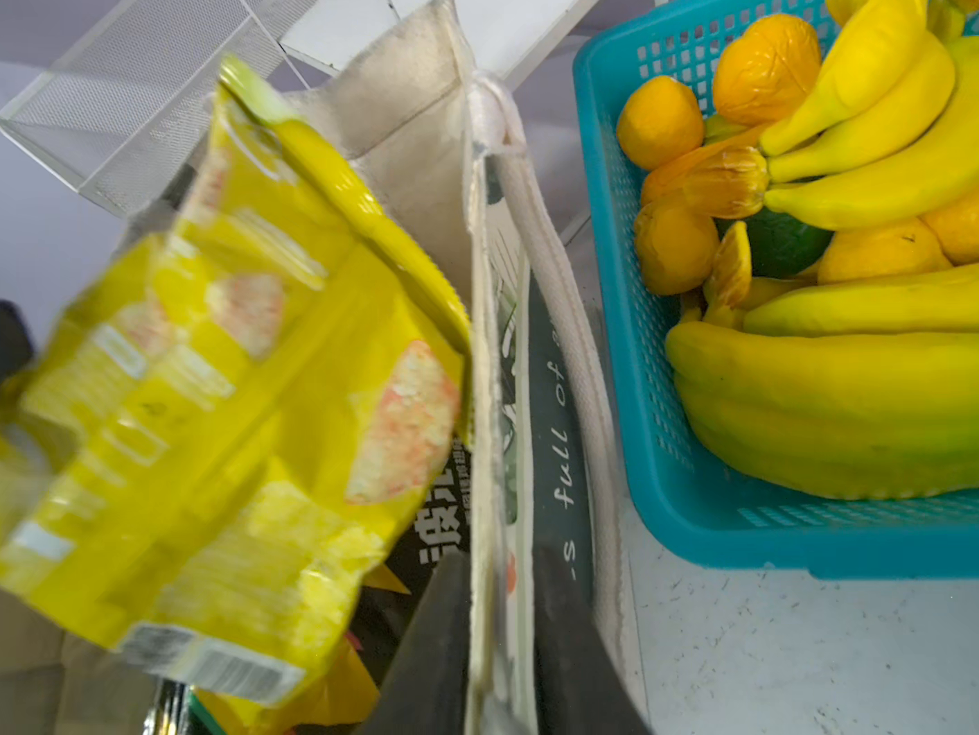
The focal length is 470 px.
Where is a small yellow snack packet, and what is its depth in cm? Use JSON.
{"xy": [210, 455], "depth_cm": 10.7}
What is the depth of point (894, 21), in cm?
21.1
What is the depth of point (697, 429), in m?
0.279
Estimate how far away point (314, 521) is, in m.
0.117
